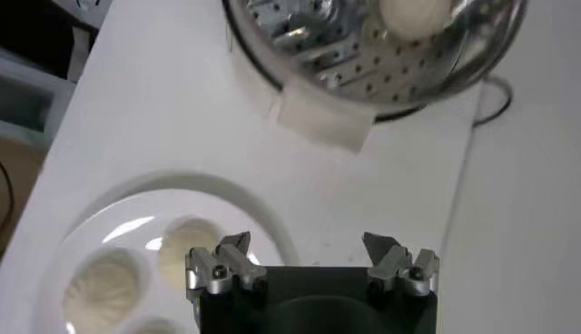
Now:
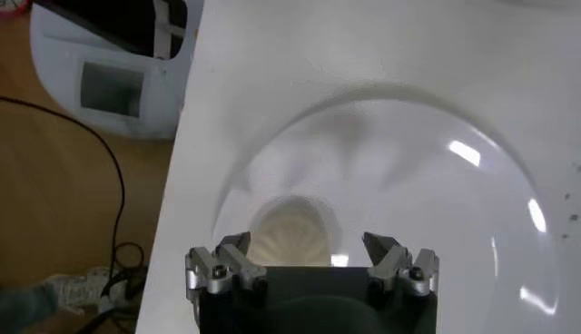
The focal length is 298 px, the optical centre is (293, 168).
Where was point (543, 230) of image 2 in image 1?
hidden
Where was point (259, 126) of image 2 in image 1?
[101, 192]
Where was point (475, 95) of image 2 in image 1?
[263, 189]
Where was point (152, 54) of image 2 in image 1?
[65, 77]
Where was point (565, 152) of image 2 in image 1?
[317, 233]
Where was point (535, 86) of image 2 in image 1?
[304, 188]
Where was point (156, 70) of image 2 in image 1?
[68, 92]
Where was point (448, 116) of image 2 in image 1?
[231, 205]
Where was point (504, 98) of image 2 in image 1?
[282, 193]
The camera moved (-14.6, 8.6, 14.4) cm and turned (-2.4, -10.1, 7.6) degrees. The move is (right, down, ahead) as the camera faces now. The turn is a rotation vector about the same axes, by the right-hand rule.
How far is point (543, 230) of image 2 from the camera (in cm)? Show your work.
Same point in image 1: hidden, so can't triangulate
Depth ≈ 27.7 cm
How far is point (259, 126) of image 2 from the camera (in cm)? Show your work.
Same point in image 1: (101, 192)
Lens distortion: small
With the camera's turn undone = (101, 192) rotated by (2.4, 10.1, -7.6) degrees = (172, 198)
Shift in x = 172 - 259 = -87 px
Pixels from centre = 172 - 293 = -121 px
Depth = (focal length × move right - pixels from centre × move ahead) / shift = (298 × (-14.6) - (-121) × 14.4) / (-87) = (-4350.8 - (-1742.4)) / (-87) = -2608.4 / (-87) = 30.0 cm
